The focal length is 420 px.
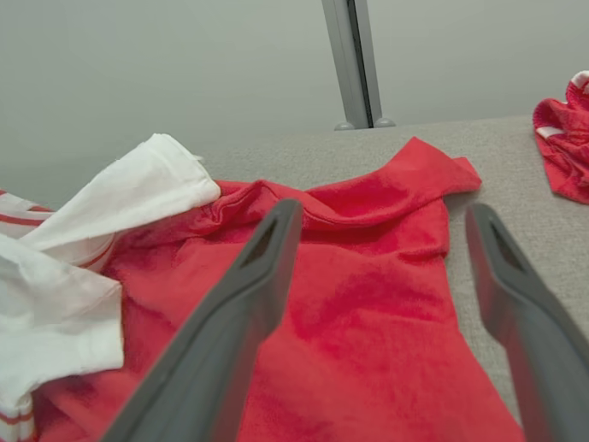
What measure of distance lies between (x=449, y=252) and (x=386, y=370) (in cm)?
8.3

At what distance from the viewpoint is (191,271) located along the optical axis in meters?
0.253

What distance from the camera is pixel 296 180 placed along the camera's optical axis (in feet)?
1.114

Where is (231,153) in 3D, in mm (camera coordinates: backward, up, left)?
(-426, 67, 60)

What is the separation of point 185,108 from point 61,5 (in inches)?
9.43

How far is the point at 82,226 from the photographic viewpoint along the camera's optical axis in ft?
0.851

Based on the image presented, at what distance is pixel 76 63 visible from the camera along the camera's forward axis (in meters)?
0.779

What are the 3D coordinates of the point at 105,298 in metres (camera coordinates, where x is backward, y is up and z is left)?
(-0.233, -0.038, 0.092)

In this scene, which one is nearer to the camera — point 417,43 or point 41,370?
point 41,370

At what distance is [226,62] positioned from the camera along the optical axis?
0.698 meters

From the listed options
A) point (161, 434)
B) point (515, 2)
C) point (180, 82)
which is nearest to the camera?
point (161, 434)

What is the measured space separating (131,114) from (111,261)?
1.990ft

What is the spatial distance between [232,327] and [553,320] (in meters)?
0.056

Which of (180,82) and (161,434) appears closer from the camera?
(161,434)

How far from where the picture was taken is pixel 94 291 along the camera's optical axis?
0.229 metres

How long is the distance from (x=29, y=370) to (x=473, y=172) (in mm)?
270

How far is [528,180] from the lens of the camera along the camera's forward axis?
10.32 inches

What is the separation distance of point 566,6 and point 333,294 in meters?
0.573

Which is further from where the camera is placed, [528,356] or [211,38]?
[211,38]

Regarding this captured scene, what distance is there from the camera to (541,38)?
0.533 m

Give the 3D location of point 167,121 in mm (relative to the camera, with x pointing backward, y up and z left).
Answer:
(-798, 180, 224)

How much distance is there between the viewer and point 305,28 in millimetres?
630

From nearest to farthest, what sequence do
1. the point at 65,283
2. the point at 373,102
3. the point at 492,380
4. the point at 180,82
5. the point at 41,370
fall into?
the point at 492,380 < the point at 41,370 < the point at 65,283 < the point at 373,102 < the point at 180,82
